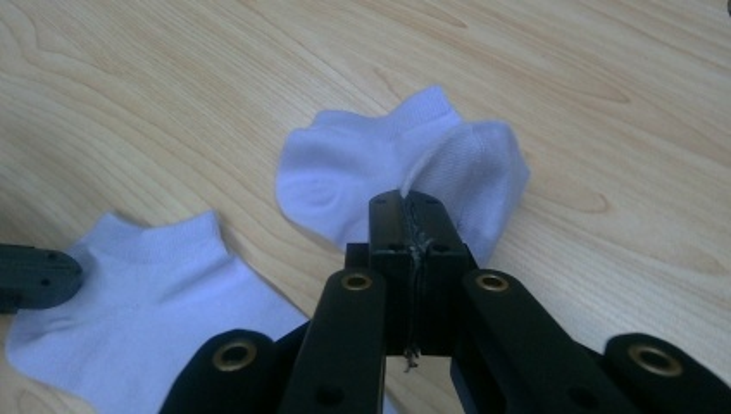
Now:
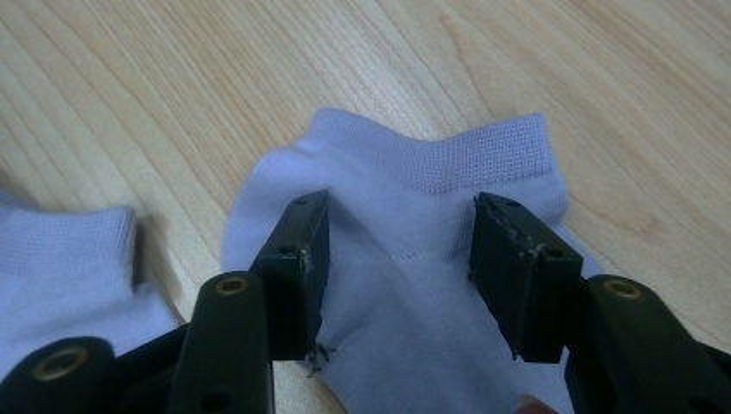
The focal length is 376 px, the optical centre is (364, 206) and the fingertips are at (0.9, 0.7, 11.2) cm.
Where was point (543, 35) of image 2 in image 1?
[438, 66]
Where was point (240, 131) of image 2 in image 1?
[268, 159]
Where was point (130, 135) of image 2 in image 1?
[202, 175]
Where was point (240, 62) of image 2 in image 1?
[260, 121]
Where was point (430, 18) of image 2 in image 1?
[368, 71]
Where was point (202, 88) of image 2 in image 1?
[239, 140]
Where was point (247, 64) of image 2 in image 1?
[264, 121]
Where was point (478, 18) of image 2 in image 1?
[396, 65]
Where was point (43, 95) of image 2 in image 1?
[144, 165]
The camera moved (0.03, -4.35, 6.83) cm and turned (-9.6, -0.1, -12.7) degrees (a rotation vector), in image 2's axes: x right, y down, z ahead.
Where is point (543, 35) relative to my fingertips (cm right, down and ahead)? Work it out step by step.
Same point in image 1: (438, 66)
Lens distortion: small
Without the rotation = (438, 66) rotated by (9.6, 0.1, 12.7) degrees = (483, 11)
Shift in x = 483 - 543 = -60 px
Pixels from centre = 483 - 364 = 119 px
Depth = (focal length × move right - pixels from centre × move ahead) / shift = (376 × 0.03 - 119 × 6.83) / (-60) = (11.28 - 812.77) / (-60) = -801.49 / (-60) = 13.4 cm
Right of the camera = (x - centre x) × depth / focal length = (543 - 364) × 13.4 / 376 = 6.4 cm
Down from the camera = (y - centre y) × depth / focal length = (35 - 206) × 13.4 / 376 = -6.1 cm
Offset = (right, down, depth) - fingertips = (6.4, -6.1, 13.4) - (0.9, 0.7, 11.2) = (5.5, -6.8, 2.2) cm
Between the fingers? no
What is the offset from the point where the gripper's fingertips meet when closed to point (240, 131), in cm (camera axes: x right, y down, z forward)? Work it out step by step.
Same point in image 1: (268, 159)
Lens distortion: small
Without the rotation = (268, 159) rotated by (9.6, 0.1, 12.7) degrees = (285, 72)
Shift in y = 72 - 131 = -59 px
Pixels from centre = 72 - 206 = -134 px
Depth = (focal length × move down - pixels from centre × move ahead) / shift = (376 × (-4.35) - (-134) × 6.83) / (-59) = (-1635.6 - (-915.22)) / (-59) = -720.38 / (-59) = 12.2 cm
Right of the camera = (x - centre x) × depth / focal length = (240 - 364) × 12.2 / 376 = -4.0 cm
Down from the camera = (y - centre y) × depth / focal length = (131 - 206) × 12.2 / 376 = -2.4 cm
Offset = (right, down, depth) - fingertips = (-4.0, -2.4, 12.2) - (0.9, 0.7, 11.2) = (-4.9, -3.1, 1.0) cm
Between the fingers? no
